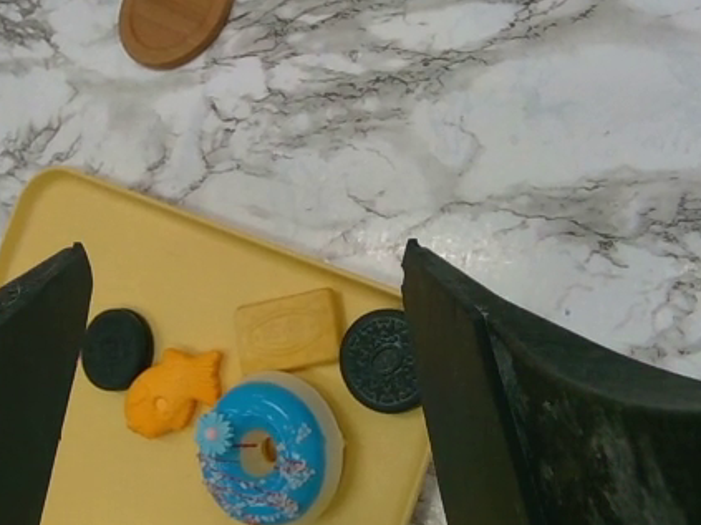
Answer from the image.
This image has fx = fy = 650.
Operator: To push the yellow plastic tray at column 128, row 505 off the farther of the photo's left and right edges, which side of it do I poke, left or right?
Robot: Left.
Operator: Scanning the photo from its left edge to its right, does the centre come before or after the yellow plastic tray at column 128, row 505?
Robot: After.
